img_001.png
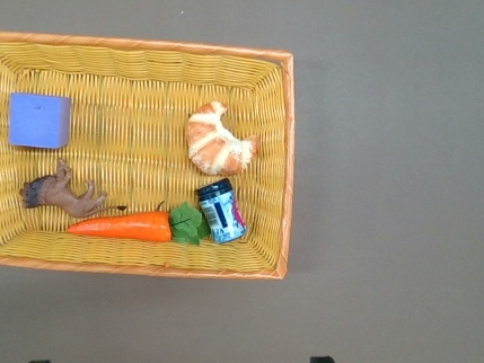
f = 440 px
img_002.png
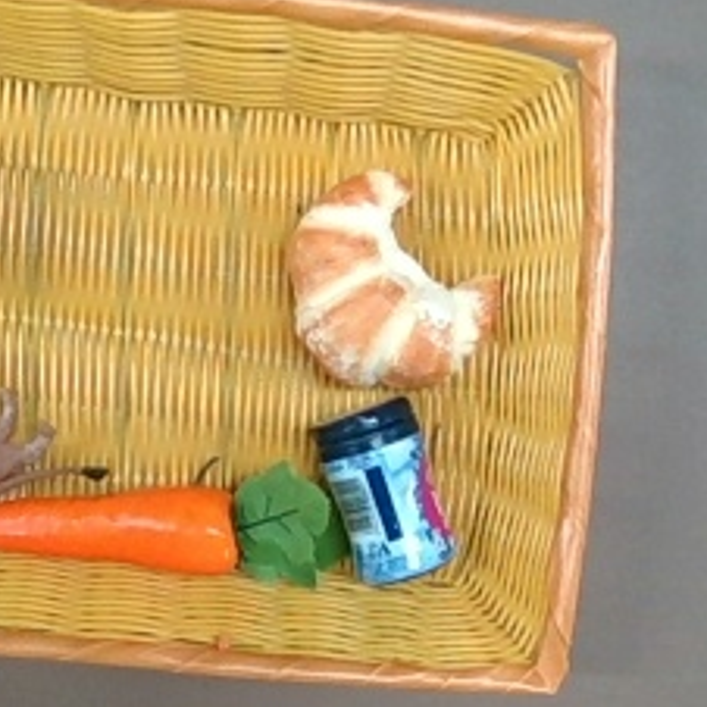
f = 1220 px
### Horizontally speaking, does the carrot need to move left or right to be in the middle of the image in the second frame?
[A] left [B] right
B

